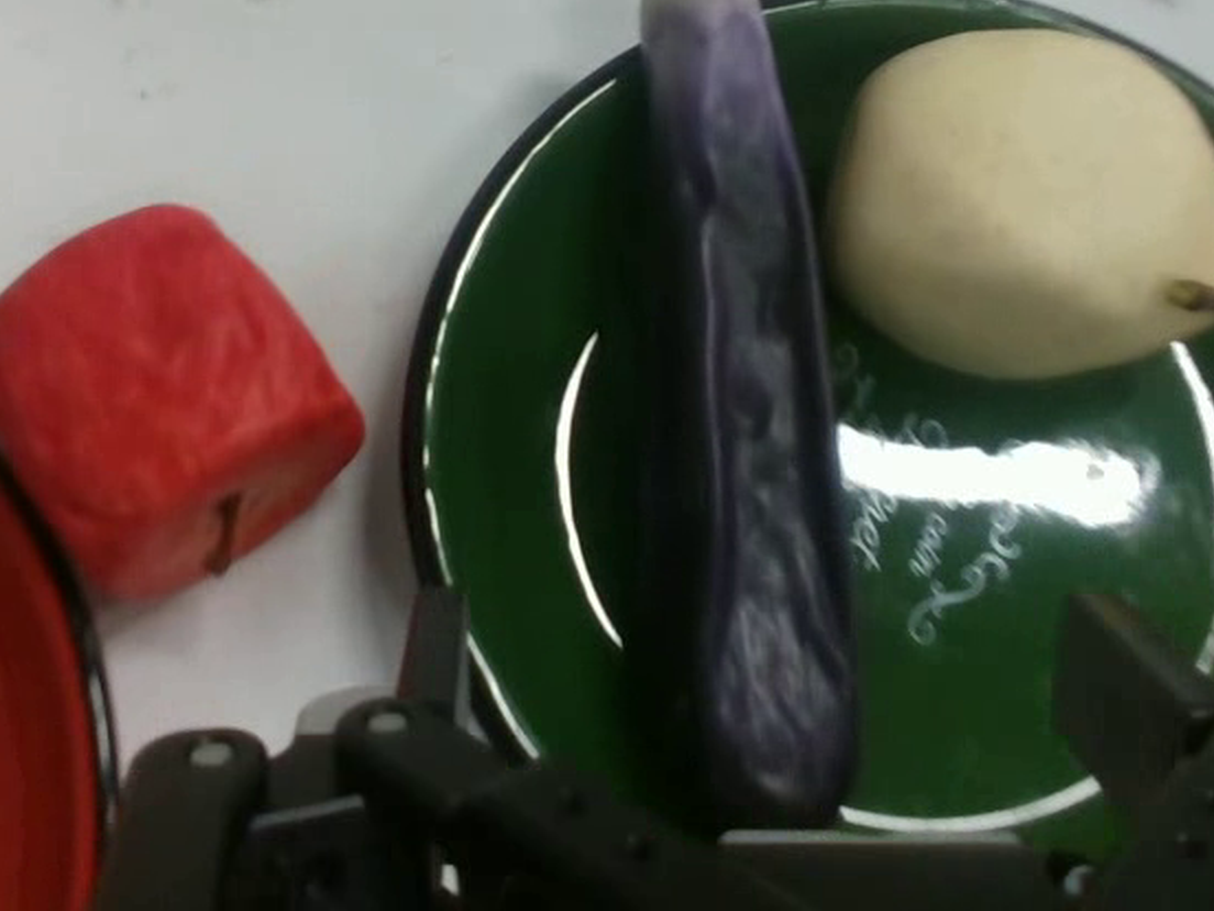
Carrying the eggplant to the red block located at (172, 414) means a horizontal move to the left in the frame.
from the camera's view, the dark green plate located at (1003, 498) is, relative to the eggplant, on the right.
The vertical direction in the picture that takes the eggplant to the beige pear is up.
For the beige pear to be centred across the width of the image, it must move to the left.
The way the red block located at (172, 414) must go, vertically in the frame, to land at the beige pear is up.
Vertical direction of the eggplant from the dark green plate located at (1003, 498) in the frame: down
